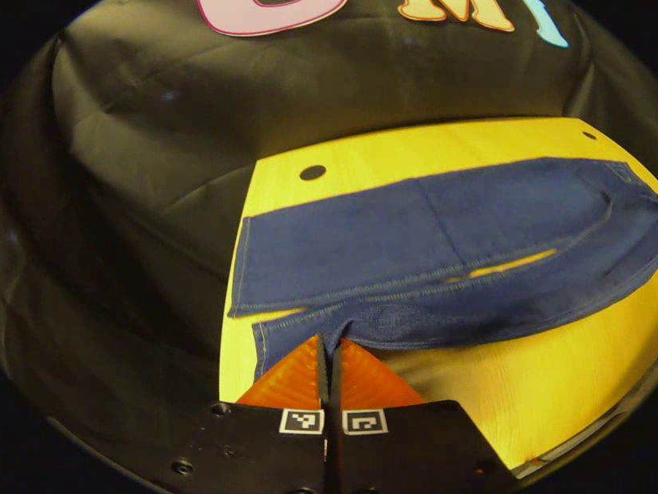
the point at <156, 333> or the point at <255, 310> in front:
The point at <255, 310>.
the point at <152, 245> distance from viewpoint:
55.2 cm.
camera depth of the point at <353, 93>:
42.7 cm.
